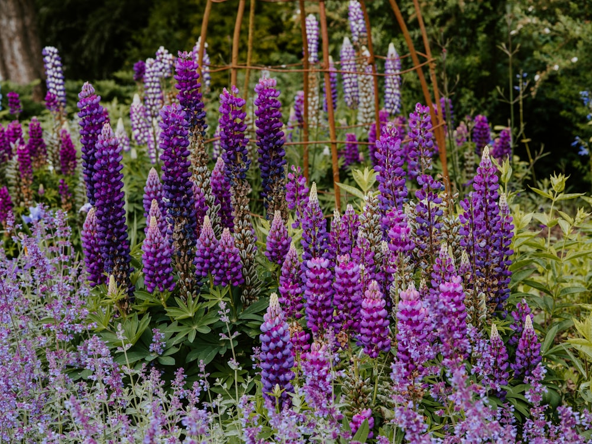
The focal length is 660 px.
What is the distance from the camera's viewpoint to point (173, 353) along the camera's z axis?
2.89 m

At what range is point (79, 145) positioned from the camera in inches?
267

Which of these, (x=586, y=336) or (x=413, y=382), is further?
(x=586, y=336)

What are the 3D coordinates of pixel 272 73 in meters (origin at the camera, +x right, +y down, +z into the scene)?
(-0.37, -2.35, 10.36)

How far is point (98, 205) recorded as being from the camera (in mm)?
3004

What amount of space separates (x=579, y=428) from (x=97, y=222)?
2.25m

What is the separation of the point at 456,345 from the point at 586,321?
1.27 metres

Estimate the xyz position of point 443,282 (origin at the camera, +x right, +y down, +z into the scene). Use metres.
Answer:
(0.56, 0.23, 2.50)

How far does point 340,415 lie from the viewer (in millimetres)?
2016

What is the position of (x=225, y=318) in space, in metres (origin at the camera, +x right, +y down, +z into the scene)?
(-0.26, 0.36, 2.44)

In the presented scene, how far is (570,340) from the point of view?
2.63m

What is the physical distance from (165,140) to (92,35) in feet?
41.5

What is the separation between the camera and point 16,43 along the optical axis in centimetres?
1061

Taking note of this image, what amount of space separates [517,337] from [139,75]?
5.00m

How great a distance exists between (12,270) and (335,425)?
7.07 feet

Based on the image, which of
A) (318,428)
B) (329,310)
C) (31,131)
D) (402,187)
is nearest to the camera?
(318,428)

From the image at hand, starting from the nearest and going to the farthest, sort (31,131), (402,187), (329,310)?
(329,310) < (402,187) < (31,131)

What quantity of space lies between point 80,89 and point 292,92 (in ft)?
12.5

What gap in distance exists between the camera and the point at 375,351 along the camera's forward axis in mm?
2311

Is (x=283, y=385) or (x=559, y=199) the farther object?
(x=559, y=199)

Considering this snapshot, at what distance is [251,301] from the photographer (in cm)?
297

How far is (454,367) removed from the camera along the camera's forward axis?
185cm

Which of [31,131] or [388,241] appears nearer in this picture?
[388,241]
